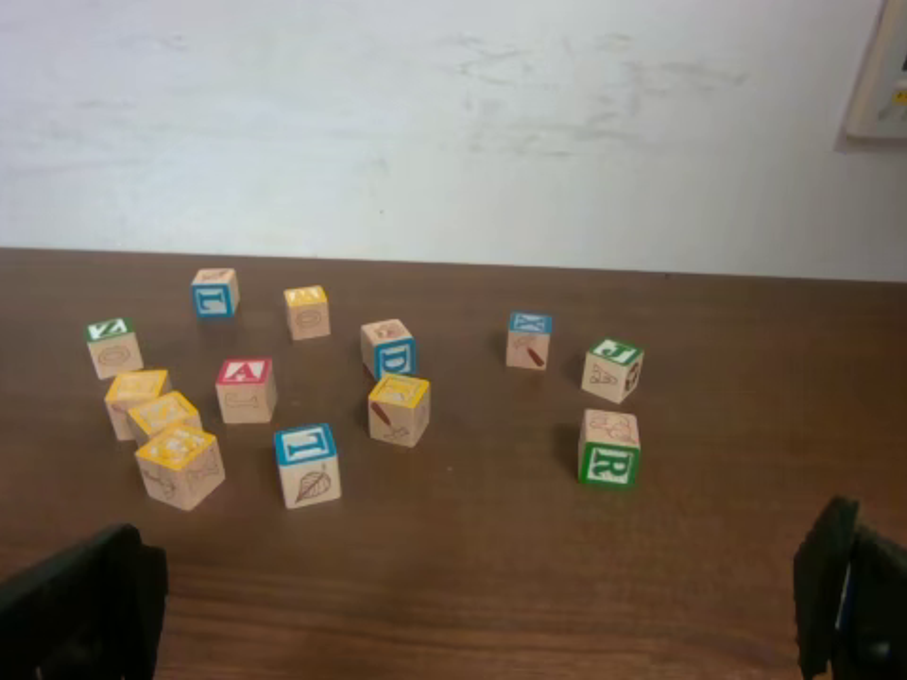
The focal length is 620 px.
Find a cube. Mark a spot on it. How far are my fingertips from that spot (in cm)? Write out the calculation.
Where the fingertips would meet: pixel (446, 563), depth ≈ 9.5 cm
Cube: pixel (308, 469), depth ≈ 32.1 cm
Ahead = object depth - fingertip depth = 32.1 - 9.5 = 22.6 cm
Right of the fingertips ≈ -7.3 cm
Down from the fingertips ≈ 3.4 cm
Distance = √(ahead² + right² + down²) = √(22.6² + (-7.3)² + 3.4²) = 24.0 cm
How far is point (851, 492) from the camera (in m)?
0.352
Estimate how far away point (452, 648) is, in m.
0.262
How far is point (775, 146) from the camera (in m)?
0.550
